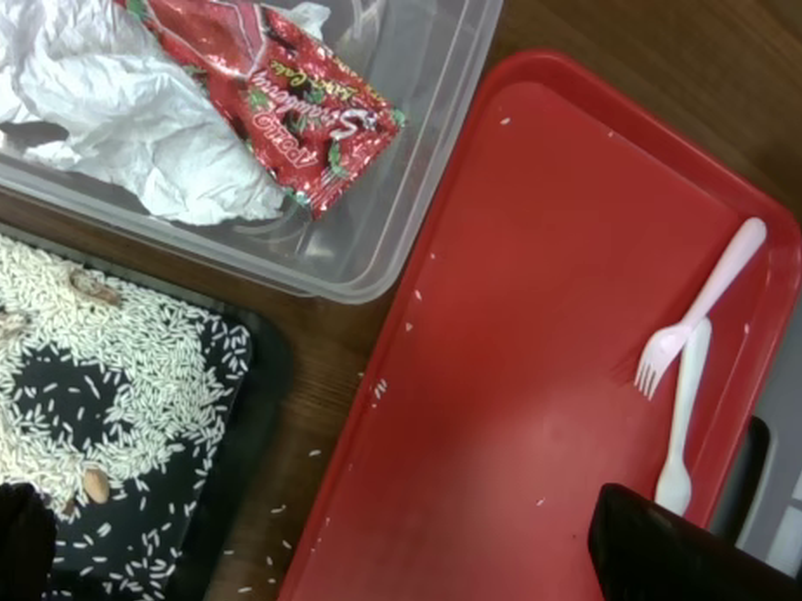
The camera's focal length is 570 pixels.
What lateral offset separates the red-and-white wrapper at (285,87) from the gripper's fingertips? [millimeters] Answer: For the fingers to line up with the red-and-white wrapper at (285,87), the hand should shift 15 mm to the left.
What lateral offset separates the crumpled tissue at (113,87) from the gripper's fingertips? [millimeters] Answer: For the fingers to line up with the crumpled tissue at (113,87), the hand should shift 82 mm to the left.
How far must the end effector move forward until its tips are level with the red-and-white wrapper at (285,87)? [millimeters] Answer: In the pointing direction, the distance still to close between the jaws and the red-and-white wrapper at (285,87) is 181 mm.
Which way, up or down in the wrist camera picture, should the jaws move so they point straight at the red-and-white wrapper at (285,87)? Answer: For the fingers to point right at the red-and-white wrapper at (285,87), the wrist-cam view says move up.
Suppose you drive the end effector forward by 100 mm. Would you still come up short of the crumpled tissue at (113,87)? Answer: yes
